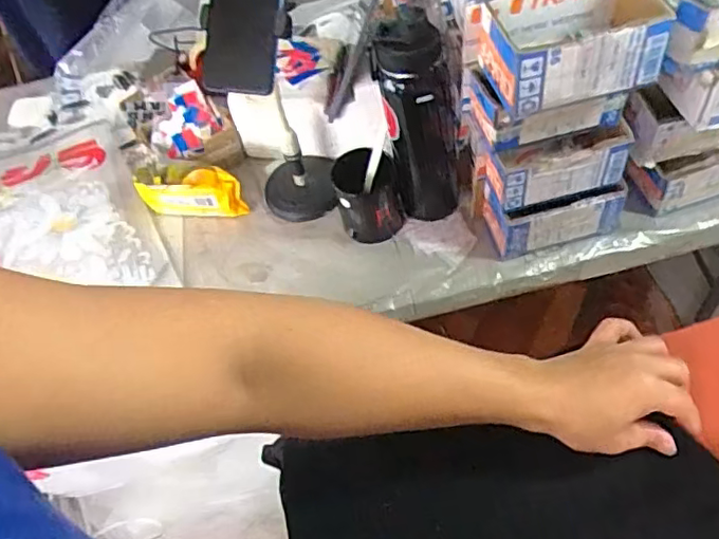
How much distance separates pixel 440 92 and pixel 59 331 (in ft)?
1.621

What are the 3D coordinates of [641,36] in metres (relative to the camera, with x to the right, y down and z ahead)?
(0.249, -0.206, 0.523)

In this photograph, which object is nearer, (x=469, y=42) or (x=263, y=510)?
(x=469, y=42)

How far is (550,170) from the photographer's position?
66.3cm

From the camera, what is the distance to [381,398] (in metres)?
0.405

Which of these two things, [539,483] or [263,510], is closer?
[539,483]

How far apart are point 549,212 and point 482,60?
0.208 metres

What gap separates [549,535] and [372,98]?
0.552m

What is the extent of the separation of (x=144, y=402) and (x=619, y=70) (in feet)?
1.585

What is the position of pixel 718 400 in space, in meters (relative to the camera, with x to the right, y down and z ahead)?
(0.298, 0.109, 0.502)

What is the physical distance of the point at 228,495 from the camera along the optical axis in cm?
98.6

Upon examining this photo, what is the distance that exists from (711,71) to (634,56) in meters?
0.121

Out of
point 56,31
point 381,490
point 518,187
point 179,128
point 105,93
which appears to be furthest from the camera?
point 56,31

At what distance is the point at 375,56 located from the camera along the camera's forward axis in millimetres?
669

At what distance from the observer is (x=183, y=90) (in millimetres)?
919

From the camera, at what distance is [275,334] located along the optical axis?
372mm

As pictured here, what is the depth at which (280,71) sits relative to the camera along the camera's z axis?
872mm

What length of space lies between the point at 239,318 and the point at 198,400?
5.2cm

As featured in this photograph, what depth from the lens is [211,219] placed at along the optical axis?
34.94 inches

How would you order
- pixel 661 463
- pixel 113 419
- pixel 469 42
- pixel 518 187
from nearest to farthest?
pixel 113 419 → pixel 661 463 → pixel 469 42 → pixel 518 187

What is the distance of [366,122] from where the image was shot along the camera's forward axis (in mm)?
823

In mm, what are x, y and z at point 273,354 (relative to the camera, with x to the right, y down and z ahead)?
(-49, 49, 372)

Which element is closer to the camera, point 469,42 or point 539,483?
point 539,483
